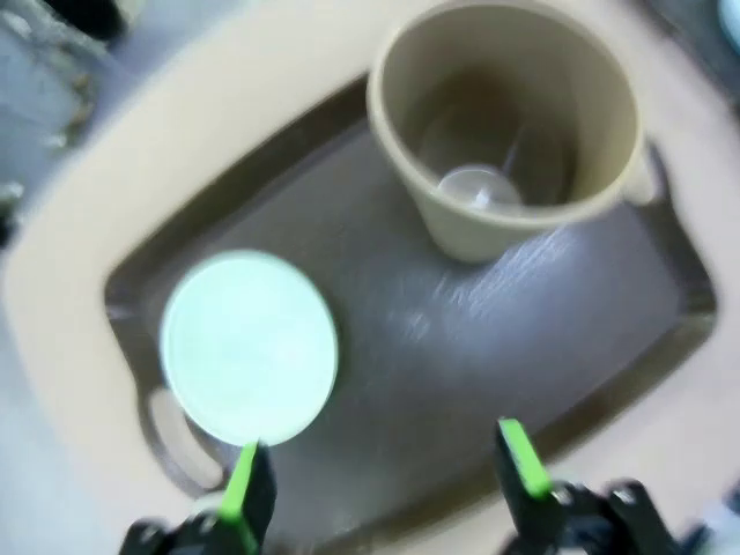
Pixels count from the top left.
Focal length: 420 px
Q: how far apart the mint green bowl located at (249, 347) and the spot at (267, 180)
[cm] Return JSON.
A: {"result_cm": 11.8}
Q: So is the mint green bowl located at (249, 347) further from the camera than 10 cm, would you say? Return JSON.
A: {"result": true}
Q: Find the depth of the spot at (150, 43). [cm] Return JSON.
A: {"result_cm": 127.6}
